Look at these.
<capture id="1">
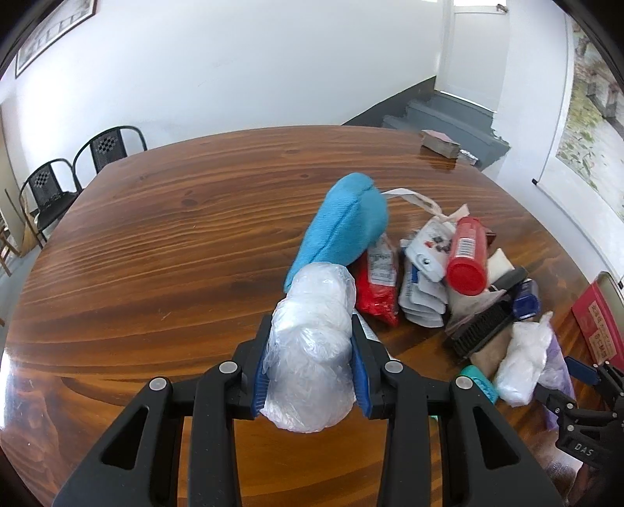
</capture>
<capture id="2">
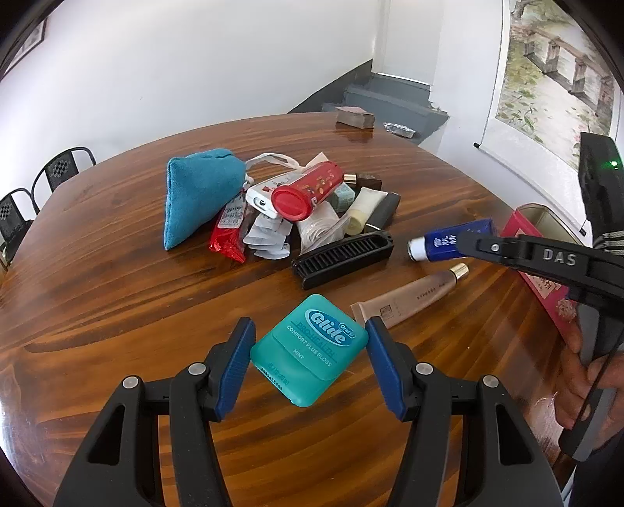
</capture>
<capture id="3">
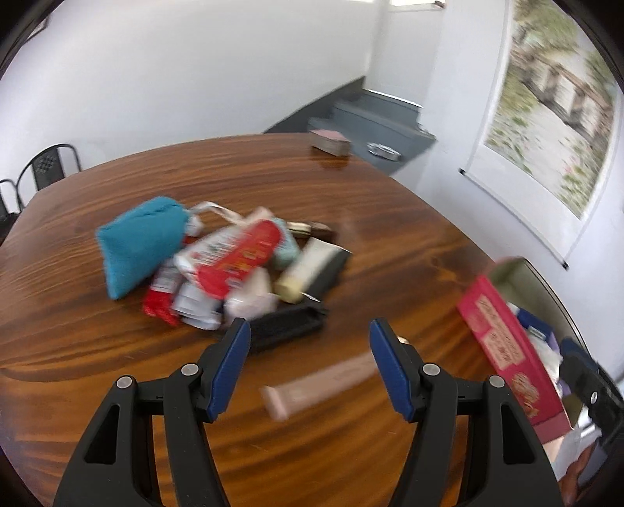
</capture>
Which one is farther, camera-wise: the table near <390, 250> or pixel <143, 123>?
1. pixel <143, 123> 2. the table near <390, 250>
1
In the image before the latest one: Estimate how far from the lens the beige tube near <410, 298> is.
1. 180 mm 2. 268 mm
1
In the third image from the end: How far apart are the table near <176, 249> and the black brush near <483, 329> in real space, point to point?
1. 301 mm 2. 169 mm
1
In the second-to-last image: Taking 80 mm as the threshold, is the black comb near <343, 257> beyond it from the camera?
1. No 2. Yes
2
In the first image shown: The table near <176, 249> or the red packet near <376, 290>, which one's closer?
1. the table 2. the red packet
2
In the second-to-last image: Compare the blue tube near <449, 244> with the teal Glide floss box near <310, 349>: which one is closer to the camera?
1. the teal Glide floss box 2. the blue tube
1
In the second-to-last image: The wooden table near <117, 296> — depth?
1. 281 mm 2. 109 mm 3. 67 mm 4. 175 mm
4
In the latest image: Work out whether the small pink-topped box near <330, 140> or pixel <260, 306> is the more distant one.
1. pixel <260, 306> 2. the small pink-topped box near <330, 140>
2
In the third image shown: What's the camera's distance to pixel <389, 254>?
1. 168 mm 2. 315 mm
2
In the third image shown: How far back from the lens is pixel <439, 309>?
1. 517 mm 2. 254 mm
2
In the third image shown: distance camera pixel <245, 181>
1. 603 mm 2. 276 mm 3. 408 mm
3
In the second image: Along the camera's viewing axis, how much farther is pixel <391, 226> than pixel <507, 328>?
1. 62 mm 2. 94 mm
2
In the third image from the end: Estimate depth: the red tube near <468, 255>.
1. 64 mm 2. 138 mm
2
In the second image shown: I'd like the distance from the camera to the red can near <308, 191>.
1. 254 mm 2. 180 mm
2
